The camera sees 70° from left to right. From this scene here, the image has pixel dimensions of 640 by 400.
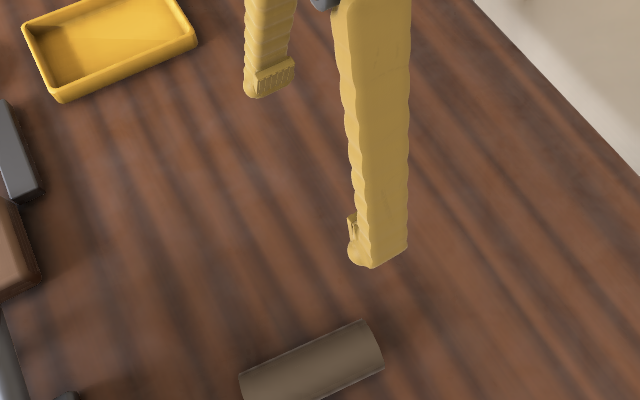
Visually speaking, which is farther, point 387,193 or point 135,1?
point 135,1

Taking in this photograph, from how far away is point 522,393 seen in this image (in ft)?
1.381

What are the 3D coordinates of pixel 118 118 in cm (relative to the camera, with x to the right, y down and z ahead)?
(-23.5, -9.5, 53.0)

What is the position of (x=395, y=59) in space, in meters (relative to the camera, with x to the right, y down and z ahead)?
(0.031, -0.058, 0.189)

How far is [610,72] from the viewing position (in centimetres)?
128.0

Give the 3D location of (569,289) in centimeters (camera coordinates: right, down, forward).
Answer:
(25.2, 9.0, 45.9)

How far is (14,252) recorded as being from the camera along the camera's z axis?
1.415 feet

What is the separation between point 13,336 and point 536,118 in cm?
60.3

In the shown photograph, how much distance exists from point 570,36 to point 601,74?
14.4 cm

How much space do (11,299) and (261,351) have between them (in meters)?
0.253

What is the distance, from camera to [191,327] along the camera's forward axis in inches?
17.31

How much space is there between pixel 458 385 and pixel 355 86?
0.340 meters

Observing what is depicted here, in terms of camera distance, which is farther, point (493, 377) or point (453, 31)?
point (453, 31)

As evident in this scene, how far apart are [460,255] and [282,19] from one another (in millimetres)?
305

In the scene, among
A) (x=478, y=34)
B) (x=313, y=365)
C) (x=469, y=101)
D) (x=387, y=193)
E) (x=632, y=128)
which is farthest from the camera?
(x=632, y=128)

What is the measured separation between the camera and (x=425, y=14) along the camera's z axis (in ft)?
1.966

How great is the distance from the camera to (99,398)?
414 mm

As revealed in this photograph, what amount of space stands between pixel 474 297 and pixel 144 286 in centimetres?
33.0

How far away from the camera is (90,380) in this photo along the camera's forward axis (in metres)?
0.420

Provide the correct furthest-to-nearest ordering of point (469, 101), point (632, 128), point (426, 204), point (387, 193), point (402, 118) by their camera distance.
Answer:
1. point (632, 128)
2. point (469, 101)
3. point (426, 204)
4. point (387, 193)
5. point (402, 118)

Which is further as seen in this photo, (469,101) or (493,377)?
(469,101)

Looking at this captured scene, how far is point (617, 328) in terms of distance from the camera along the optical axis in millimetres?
445

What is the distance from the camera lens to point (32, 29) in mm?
560
